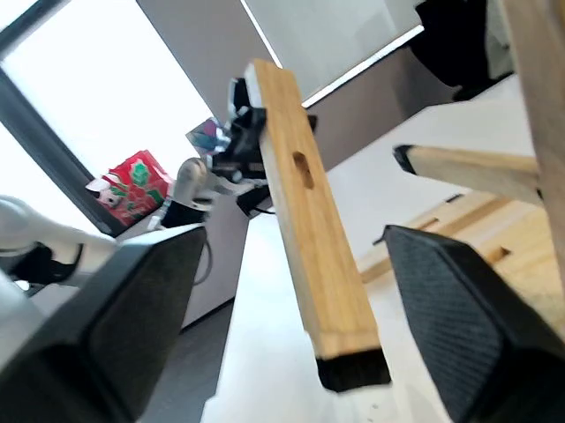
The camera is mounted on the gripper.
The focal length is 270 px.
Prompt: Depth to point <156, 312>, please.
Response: 6.6 centimetres

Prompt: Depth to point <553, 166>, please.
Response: 8.6 centimetres

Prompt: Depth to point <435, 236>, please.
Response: 7.6 centimetres

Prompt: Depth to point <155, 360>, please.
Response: 6.6 centimetres

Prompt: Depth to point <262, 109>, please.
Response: 19.1 centimetres

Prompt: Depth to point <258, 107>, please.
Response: 19.6 centimetres

